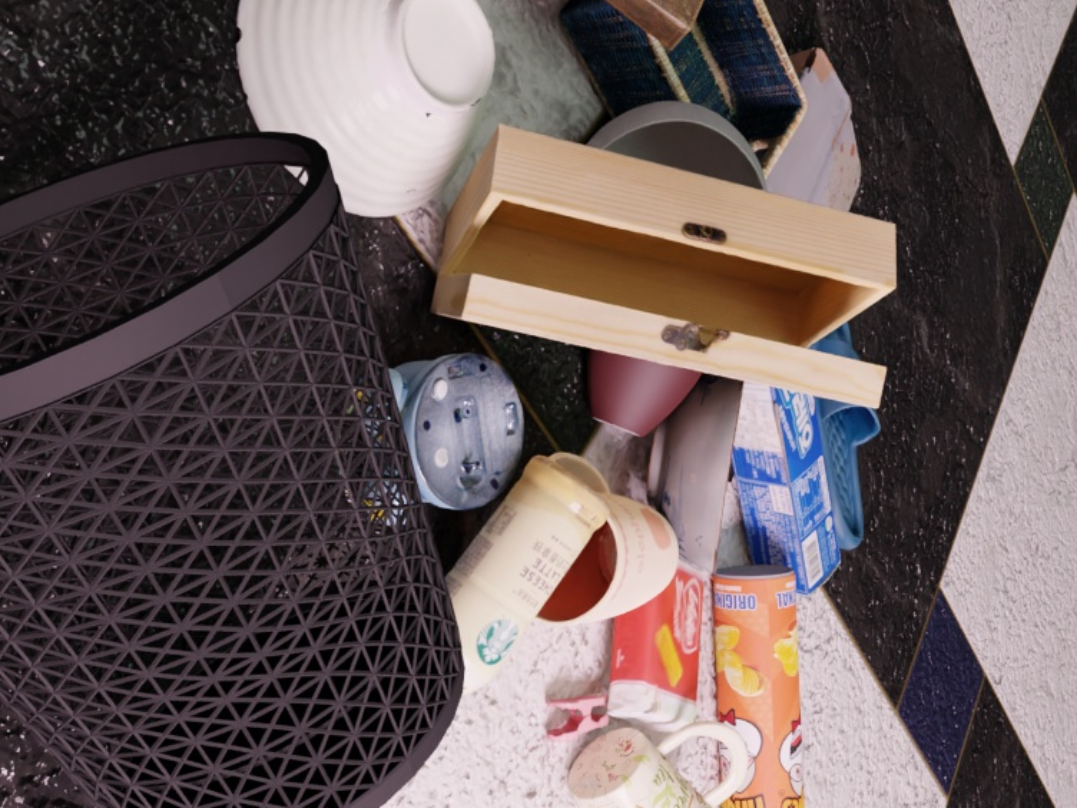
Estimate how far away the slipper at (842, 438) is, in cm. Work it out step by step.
Edges: (835, 330), (862, 542)
Physical size parallel to the image plane ~ 18.1 cm
Size in pixels = sqrt((862 - 835)**2 + (542 - 330)**2) = 214 px
Focal length ~ 1310 px
Depth = focal length * physical size / size in pixels = 1310 * 18.1 / 214 = 110.8 cm
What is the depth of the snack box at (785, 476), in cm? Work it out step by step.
Edges: (766, 386), (799, 592)
Physical size parallel to the image plane ~ 16.1 cm
Size in pixels = sqrt((799 - 766)**2 + (592 - 386)**2) = 209 px
Depth = focal length * physical size / size in pixels = 1310 * 16.1 / 209 = 100.9 cm
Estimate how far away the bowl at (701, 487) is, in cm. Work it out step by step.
Edges: (710, 378), (686, 562)
Physical size parallel to the image plane ~ 13.1 cm
Size in pixels = sqrt((710 - 686)**2 + (562 - 378)**2) = 186 px
Depth = focal length * physical size / size in pixels = 1310 * 13.1 / 186 = 92.3 cm
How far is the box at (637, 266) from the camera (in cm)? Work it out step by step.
Edges: (449, 211), (874, 304)
Physical size parallel to the image plane ~ 25.7 cm
Size in pixels = sqrt((874 - 449)**2 + (304 - 211)**2) = 435 px
Depth = focal length * physical size / size in pixels = 1310 * 25.7 / 435 = 77.4 cm
